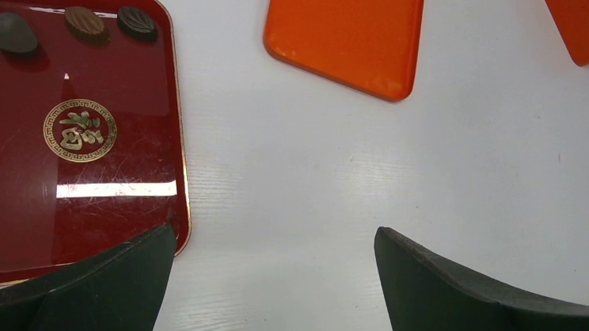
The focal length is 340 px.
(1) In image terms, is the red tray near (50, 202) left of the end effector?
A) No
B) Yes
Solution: B)
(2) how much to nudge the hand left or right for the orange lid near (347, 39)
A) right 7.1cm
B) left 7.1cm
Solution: A)
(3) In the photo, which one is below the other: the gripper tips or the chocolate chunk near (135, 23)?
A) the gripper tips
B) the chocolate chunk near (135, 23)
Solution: A)
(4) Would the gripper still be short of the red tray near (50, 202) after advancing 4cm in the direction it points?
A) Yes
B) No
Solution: A)
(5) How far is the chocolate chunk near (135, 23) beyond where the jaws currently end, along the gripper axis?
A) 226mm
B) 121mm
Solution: A)
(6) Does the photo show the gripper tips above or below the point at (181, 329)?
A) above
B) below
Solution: A)
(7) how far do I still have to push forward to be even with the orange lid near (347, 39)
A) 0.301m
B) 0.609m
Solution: A)
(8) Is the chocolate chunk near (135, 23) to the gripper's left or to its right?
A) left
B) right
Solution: A)
